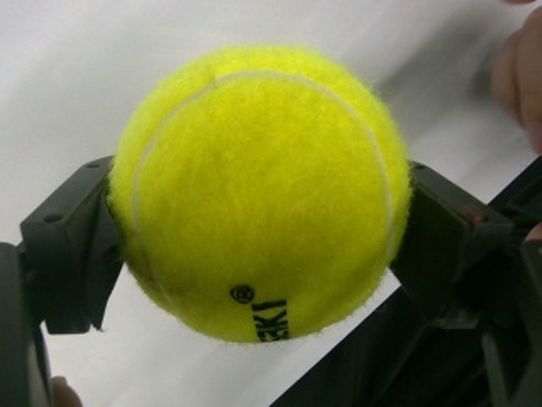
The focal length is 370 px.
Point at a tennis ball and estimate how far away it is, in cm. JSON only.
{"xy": [258, 192], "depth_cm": 7.5}
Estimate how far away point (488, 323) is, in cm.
7.9
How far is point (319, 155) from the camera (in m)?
0.07
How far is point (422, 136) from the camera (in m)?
0.21
